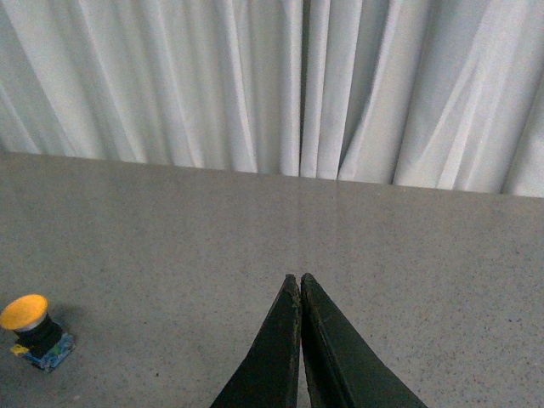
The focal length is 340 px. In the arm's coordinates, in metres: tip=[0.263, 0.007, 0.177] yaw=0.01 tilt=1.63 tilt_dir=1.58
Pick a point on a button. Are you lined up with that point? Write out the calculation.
Button: at (32, 327)
Where the gripper would land if lowered straight down: below the picture
Gap right in the picture ≈ -0.231 m
Gap up in the picture ≈ 0.141 m
Picture right, in the arm's axes = (cos(yaw), sin(yaw)) = (cos(0.01), sin(0.01)) = (1.000, 0.010)
Picture up, in the arm's axes = (-sin(yaw), cos(yaw)) = (-0.010, 1.000)
Move = gap right · picture right + gap up · picture up = -0.231 · (1.000, 0.010) + 0.141 · (-0.010, 1.000) = (-0.232, 0.139) m
Goal = tip + move = (0.263, 0.007) + (-0.232, 0.139) = (0.031, 0.146) m
Length of the move = √((-0.232)² + 0.139²) = 0.270 m
Lined up (within 0.02 m)? 0.270 ≥ 0.02, so no
